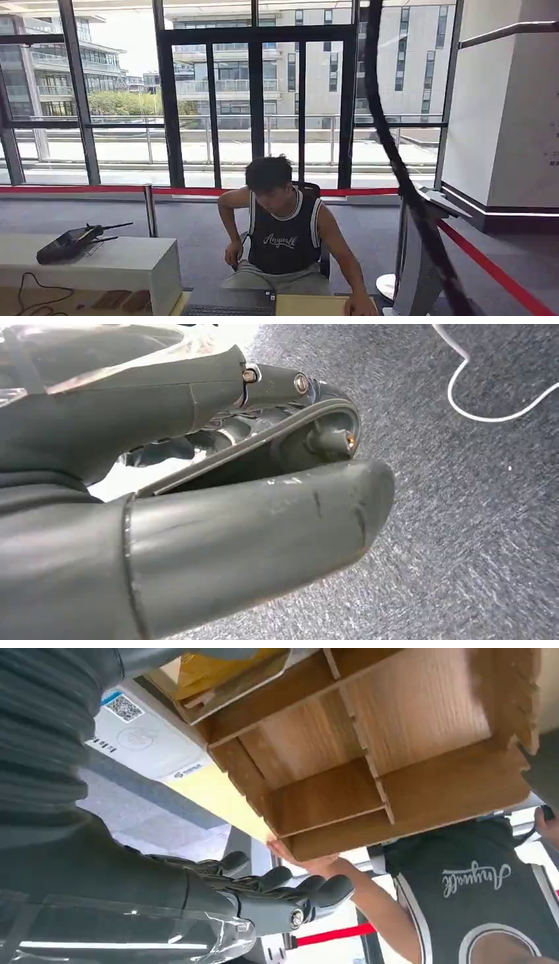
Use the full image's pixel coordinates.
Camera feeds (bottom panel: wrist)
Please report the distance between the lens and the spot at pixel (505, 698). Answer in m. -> Close to 0.20 m.
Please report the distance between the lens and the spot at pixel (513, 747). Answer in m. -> Close to 0.22 m.
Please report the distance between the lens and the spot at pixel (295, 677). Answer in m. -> Close to 0.19 m.
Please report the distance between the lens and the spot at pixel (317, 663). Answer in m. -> Close to 0.19 m.
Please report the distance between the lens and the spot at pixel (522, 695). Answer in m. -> Close to 0.18 m.
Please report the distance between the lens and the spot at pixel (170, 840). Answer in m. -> Close to 2.24 m.
